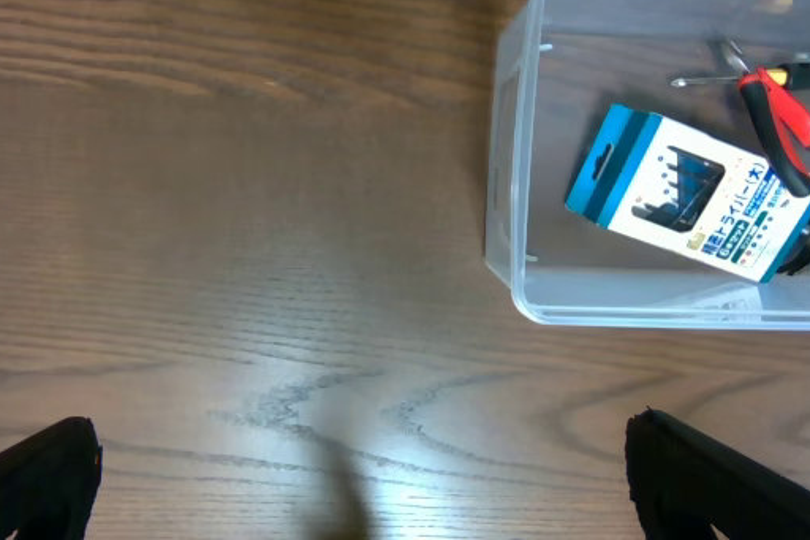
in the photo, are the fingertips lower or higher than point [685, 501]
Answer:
higher
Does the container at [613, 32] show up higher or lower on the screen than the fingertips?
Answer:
higher
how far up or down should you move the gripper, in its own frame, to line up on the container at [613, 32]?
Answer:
5.6 centimetres up
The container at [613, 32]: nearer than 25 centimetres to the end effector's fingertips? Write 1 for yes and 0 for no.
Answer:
0
